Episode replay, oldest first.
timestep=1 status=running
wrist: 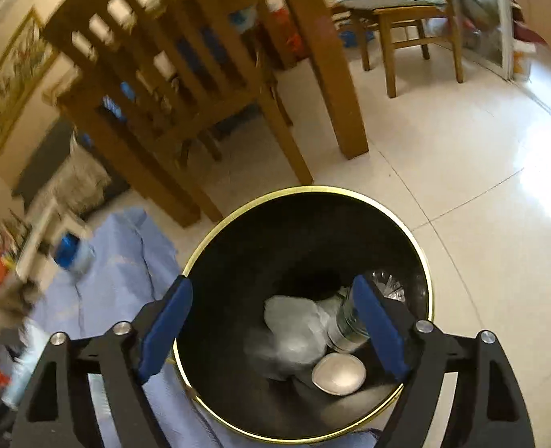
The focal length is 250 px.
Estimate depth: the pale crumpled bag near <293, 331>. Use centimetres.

~35.8 cm

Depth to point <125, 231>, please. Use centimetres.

~34.1 cm

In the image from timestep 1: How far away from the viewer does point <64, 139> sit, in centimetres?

~161.3 cm

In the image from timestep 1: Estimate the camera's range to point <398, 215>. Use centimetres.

~66.2 cm

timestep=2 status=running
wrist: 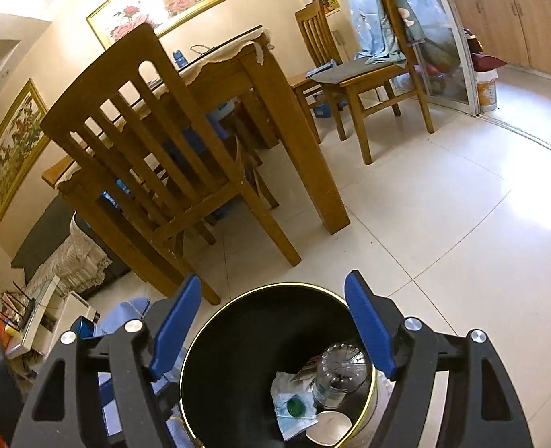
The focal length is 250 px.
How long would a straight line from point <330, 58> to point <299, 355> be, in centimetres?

~173.9 cm

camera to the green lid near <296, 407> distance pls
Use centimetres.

~31.6 cm

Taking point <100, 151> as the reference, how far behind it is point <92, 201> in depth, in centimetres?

~11.7 cm

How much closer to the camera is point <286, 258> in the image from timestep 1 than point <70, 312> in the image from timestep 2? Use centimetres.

79.6 cm

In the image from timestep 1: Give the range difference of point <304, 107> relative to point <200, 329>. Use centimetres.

~92.6 cm

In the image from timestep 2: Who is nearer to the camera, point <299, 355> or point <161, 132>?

point <299, 355>

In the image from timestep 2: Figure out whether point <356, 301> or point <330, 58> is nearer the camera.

point <356, 301>

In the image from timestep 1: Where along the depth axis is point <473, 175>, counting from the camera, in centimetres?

~60.3 cm

